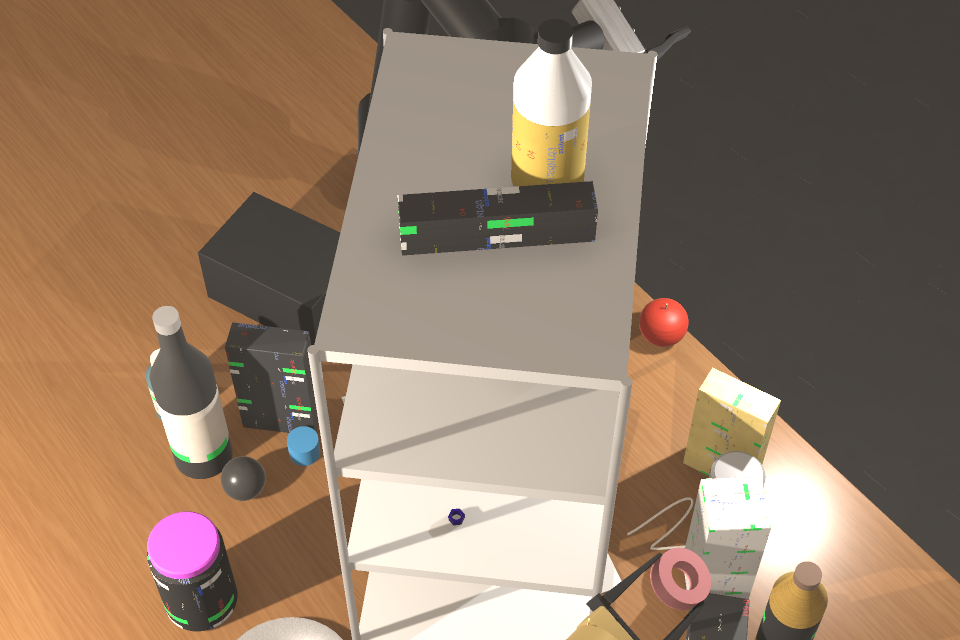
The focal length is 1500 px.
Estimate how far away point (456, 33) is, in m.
1.84
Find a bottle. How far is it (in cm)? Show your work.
Position in the image: (188, 401)
Endpoints: (156, 399), (216, 384)
Apparent size = √((216 - 156)² + (399 - 384)²) = 62 px
Real size ≈ 7.4 cm
Distance = focal length × real size / apparent size = 1500 × 7.4 / 62 = 179.0 cm
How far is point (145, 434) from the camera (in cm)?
198.8
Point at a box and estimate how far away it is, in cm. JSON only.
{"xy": [272, 377], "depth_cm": 188.7}
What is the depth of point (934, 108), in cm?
350.3
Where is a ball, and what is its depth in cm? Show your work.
Position in the image: (243, 478)
Endpoints: (221, 478), (265, 478)
Apparent size = 265 - 221 = 44 px
Real size ≈ 5.5 cm
Distance = focal length × real size / apparent size = 1500 × 5.5 / 44 = 187.5 cm
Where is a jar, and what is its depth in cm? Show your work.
Position in the image: (192, 571)
Endpoints: (155, 581), (228, 561)
Apparent size = √((228 - 155)² + (581 - 561)²) = 76 px
Real size ≈ 8.6 cm
Distance = focal length × real size / apparent size = 1500 × 8.6 / 76 = 169.7 cm
